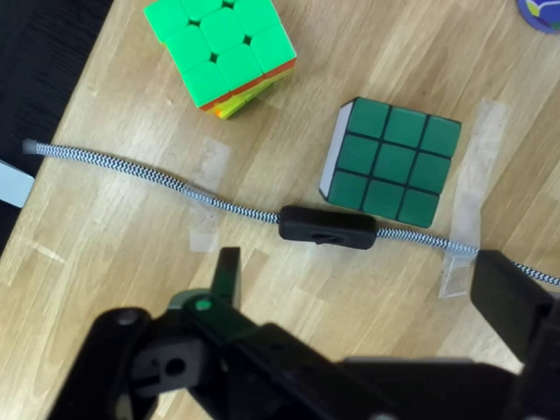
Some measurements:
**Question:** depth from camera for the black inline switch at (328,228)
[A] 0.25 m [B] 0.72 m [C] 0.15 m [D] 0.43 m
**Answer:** [A] 0.25 m

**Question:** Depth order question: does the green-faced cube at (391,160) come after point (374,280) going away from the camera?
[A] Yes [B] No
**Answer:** [B] No

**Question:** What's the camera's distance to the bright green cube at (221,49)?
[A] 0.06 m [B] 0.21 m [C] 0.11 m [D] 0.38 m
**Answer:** [B] 0.21 m

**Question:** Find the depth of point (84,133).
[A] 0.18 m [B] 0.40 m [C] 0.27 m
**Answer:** [C] 0.27 m

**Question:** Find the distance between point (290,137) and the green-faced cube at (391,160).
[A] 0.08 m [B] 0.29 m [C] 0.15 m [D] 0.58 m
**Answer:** [A] 0.08 m

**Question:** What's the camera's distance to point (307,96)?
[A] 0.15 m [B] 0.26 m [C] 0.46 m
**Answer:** [B] 0.26 m

